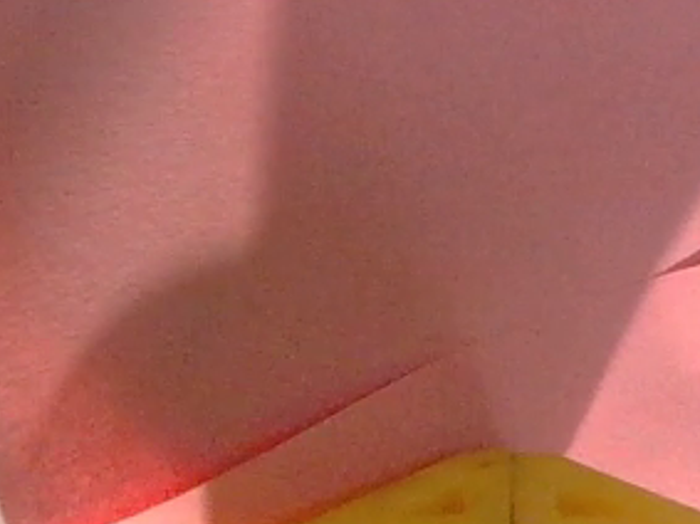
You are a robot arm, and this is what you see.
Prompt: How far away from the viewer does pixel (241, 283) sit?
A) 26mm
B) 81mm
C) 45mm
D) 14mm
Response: B) 81mm

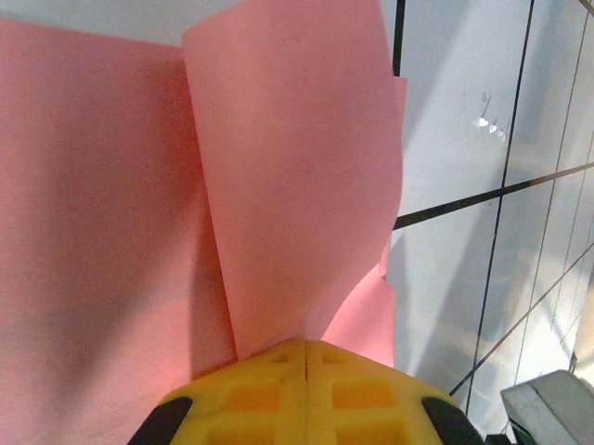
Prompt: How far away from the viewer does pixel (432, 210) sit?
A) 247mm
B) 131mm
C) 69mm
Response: B) 131mm

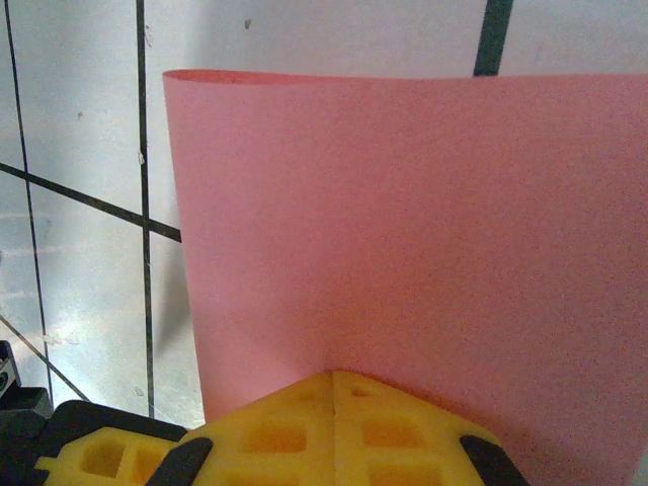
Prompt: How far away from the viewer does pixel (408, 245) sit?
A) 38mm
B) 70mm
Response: B) 70mm

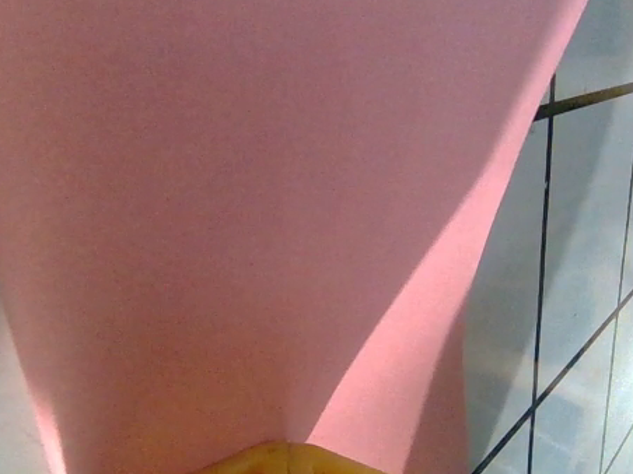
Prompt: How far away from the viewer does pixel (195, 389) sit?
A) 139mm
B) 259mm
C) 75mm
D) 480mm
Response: C) 75mm

